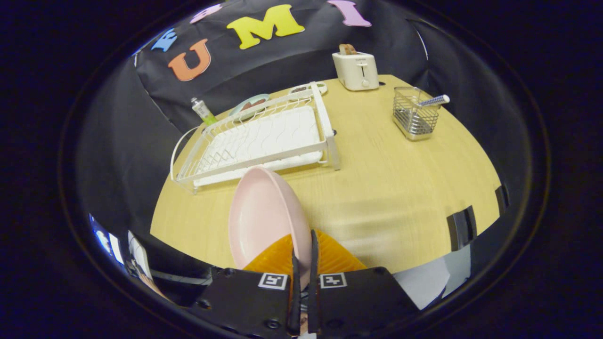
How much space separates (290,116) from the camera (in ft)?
1.37

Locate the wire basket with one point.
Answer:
(415, 115)

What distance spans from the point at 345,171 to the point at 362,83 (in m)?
0.38

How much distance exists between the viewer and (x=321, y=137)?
32.3 cm

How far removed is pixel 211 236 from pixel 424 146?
1.647ft

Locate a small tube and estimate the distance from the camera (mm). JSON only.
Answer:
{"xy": [203, 112], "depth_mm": 493}

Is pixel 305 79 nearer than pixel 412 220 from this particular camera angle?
No

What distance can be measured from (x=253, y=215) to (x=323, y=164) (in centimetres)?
16.6

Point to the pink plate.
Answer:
[264,211]

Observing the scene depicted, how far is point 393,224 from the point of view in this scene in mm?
183

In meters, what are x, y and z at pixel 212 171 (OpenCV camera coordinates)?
(-0.180, -0.004, 0.255)

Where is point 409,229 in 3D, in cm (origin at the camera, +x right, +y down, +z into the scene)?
(15.1, 9.3, 16.9)

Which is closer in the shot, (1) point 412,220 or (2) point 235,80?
(1) point 412,220

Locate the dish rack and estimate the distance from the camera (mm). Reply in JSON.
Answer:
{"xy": [264, 141], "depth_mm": 370}

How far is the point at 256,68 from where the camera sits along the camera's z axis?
568mm

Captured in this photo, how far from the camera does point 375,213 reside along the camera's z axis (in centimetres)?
20.4

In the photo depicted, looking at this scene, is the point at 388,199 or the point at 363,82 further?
the point at 363,82

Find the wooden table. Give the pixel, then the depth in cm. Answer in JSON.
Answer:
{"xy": [386, 189], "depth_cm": 22.2}

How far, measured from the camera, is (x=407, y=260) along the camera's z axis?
0.456 feet

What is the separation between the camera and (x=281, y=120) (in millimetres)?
413

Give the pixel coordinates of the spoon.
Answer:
(434, 100)

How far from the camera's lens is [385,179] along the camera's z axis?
0.23 meters

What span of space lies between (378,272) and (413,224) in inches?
6.52
